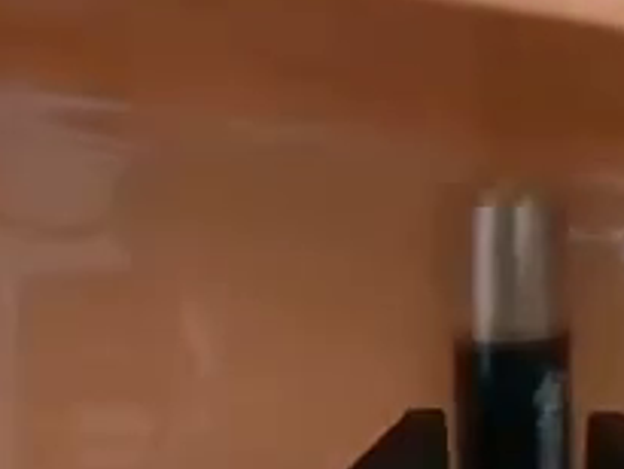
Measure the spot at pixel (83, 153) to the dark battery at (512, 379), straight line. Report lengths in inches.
Approximately 2.3 inches.

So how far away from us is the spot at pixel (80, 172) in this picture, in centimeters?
Approximately 12.7 centimeters.

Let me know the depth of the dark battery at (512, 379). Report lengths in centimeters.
Approximately 11.5 centimeters.

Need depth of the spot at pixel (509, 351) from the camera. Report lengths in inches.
Approximately 4.5 inches.

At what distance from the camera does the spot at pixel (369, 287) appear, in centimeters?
Approximately 12.4 centimeters.

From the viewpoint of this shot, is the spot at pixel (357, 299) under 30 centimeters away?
Yes.

